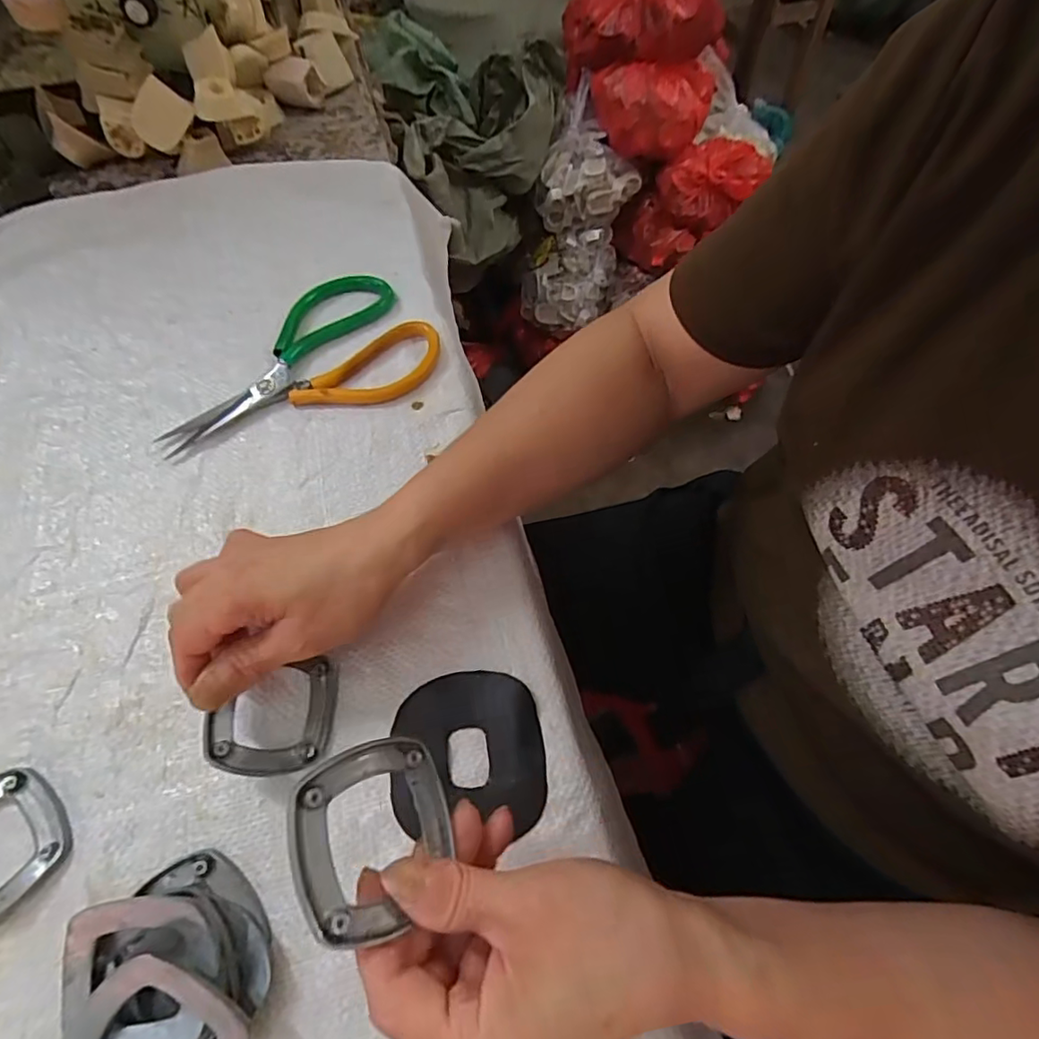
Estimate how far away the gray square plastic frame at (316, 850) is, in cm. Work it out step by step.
Endpoints: (370, 741), (370, 945)
Real size ≈ 7.4 cm
Size in pixels = 945 - 741 = 204 px
Focal length ≈ 570 px
Depth = focal length × real size / size in pixels = 570 × 7.4 / 204 = 20.7 cm
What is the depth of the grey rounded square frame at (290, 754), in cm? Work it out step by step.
Endpoints: (204, 756), (338, 680)
Real size ≈ 7.6 cm
Size in pixels = √((338 - 204)² + (756 - 680)²) = 154 px
Depth = focal length × real size / size in pixels = 570 × 7.6 / 154 = 28.1 cm
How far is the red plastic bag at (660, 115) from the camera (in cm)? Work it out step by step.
Endpoints: (590, 89), (715, 89)
Real size ≈ 23.2 cm
Size in pixels = 715 - 590 = 125 px
Depth = focal length × real size / size in pixels = 570 × 23.2 / 125 = 105.8 cm
